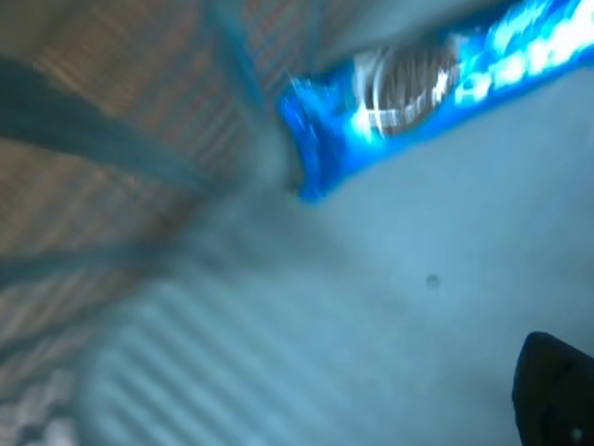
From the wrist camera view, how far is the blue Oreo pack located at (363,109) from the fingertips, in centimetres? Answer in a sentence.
The blue Oreo pack located at (363,109) sits 16.1 cm from the gripper's fingertips.

